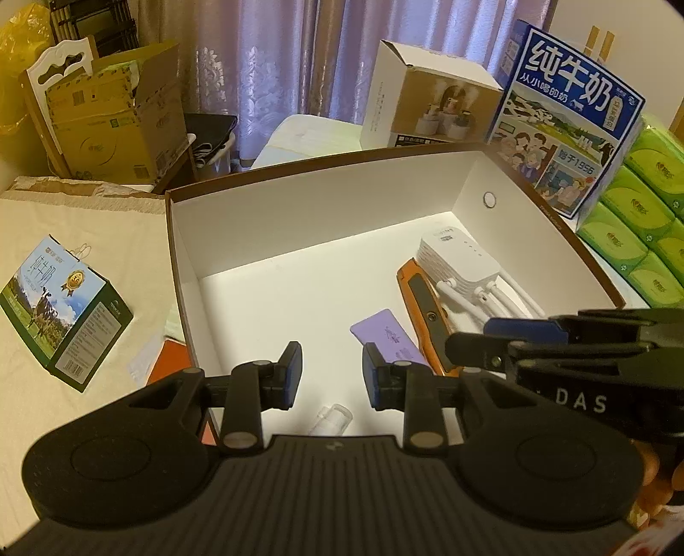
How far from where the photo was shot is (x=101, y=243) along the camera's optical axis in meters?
0.648

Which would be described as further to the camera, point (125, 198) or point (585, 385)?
point (125, 198)

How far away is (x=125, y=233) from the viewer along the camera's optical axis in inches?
26.60

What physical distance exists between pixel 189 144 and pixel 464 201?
1.034 metres

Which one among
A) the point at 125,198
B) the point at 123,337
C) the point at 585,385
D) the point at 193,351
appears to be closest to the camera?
the point at 585,385

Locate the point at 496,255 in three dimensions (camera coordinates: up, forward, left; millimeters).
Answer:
(19, 360, -202)

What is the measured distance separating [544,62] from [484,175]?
20.8 centimetres

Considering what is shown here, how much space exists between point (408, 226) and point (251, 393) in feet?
1.091

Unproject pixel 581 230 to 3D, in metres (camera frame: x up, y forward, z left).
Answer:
(0.069, 0.425, -0.428)

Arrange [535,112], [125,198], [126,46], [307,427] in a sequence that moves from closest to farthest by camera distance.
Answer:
[307,427]
[535,112]
[125,198]
[126,46]

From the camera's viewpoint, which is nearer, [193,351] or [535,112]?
[193,351]

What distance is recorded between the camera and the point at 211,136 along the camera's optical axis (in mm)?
1237

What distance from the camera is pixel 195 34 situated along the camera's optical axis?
104.1 cm

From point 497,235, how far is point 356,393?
0.250 m

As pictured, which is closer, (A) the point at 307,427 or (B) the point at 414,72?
(A) the point at 307,427

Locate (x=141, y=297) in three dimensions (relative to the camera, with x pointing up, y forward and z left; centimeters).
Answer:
(-5.5, 57.8, 40.3)

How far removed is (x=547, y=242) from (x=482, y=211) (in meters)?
0.100

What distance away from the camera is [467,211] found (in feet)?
1.265

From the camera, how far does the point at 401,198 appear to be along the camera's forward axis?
1.125 ft

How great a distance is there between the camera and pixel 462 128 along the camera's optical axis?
1.124ft

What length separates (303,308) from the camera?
30.1 cm

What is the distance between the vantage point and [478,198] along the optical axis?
14.16 inches

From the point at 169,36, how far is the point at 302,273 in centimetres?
150.4
